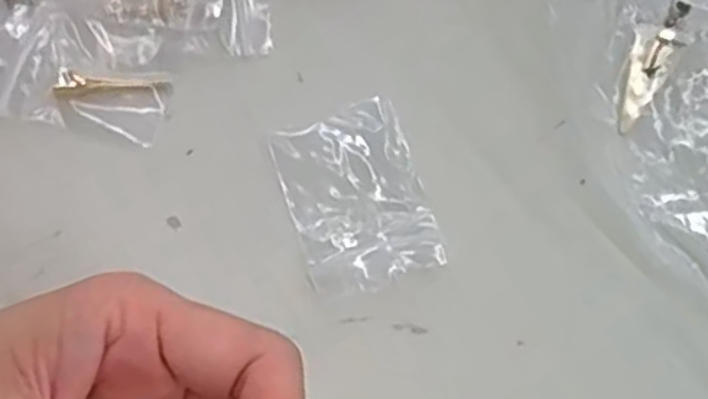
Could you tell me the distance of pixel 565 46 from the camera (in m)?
0.350

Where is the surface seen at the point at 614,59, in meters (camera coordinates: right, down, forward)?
(0.106, -0.057, 0.344)

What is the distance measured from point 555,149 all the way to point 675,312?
3.01 inches

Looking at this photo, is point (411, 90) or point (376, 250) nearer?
point (376, 250)

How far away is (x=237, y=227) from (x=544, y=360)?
0.389 feet

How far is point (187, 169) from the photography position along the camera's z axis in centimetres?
31.7

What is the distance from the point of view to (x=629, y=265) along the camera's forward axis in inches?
12.03

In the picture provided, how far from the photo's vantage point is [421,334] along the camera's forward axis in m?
0.293

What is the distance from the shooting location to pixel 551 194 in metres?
0.321

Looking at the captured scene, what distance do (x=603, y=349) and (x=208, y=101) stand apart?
0.570 feet

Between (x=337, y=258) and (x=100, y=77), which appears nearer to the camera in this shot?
(x=337, y=258)

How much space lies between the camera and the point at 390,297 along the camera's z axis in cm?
29.6

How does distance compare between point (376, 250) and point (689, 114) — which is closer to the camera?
point (376, 250)

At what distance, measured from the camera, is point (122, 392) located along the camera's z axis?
0.671ft

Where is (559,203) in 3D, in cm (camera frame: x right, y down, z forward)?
(7.8, 0.1, 31.9)

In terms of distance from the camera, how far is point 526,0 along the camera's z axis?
0.361 meters

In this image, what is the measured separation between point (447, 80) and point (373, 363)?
12.2 cm

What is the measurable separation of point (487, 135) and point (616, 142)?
50mm

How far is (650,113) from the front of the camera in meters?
0.334

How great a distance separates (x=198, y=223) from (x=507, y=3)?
16.2cm

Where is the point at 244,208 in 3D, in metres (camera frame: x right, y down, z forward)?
(-0.040, 0.003, 0.311)
